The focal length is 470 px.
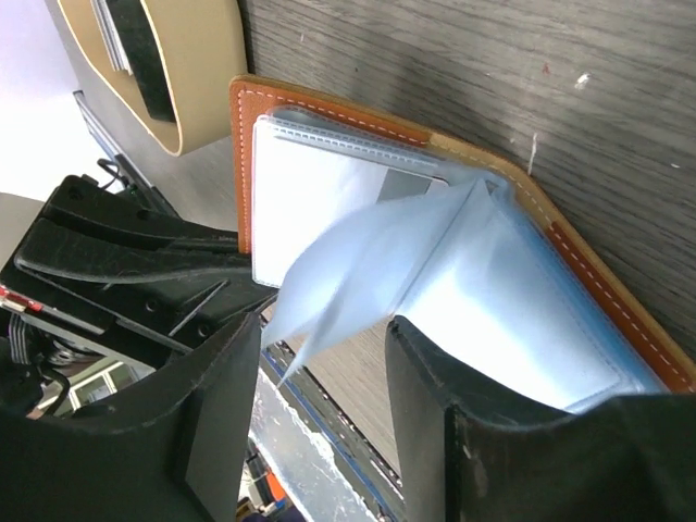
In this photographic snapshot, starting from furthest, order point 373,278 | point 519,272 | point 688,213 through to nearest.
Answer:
point 373,278, point 519,272, point 688,213

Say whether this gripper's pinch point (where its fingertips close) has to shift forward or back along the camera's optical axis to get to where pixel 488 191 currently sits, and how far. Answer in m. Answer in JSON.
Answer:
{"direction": "back", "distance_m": 0.022}

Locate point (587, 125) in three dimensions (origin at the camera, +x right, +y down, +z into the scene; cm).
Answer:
(5.4, -3.1, 10.9)

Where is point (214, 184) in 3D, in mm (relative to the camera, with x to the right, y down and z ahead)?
(-104, -60, 363)

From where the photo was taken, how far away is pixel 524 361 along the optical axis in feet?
0.457

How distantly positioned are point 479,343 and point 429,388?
6.7 centimetres

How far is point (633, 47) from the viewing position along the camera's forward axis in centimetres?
9.5

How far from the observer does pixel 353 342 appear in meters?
0.280

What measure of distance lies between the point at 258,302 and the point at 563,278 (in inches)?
5.67

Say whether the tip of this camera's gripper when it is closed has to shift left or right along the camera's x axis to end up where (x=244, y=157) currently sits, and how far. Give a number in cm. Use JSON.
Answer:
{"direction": "left", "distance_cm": 2.5}

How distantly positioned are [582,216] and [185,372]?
10.2 centimetres

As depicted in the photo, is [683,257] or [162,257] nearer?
[683,257]

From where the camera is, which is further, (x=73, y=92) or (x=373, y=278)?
(x=73, y=92)

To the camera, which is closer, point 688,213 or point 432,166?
point 688,213

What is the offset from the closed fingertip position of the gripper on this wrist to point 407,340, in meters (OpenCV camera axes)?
(0.023, 0.000, -0.034)

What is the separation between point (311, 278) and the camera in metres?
0.156

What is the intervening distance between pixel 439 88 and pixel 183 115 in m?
0.124

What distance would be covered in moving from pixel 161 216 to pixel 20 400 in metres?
0.132

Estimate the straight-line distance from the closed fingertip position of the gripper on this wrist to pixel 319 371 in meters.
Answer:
0.228

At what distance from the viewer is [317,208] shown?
0.511 feet

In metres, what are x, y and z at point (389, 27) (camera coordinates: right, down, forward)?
(0.013, -0.071, 0.143)

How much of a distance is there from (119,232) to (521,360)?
181mm

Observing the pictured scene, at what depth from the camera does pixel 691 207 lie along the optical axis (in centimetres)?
9.9

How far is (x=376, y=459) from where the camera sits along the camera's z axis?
346 mm

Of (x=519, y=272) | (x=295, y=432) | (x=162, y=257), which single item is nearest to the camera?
(x=519, y=272)

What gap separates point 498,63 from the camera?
120 millimetres

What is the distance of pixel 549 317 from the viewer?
12.7cm
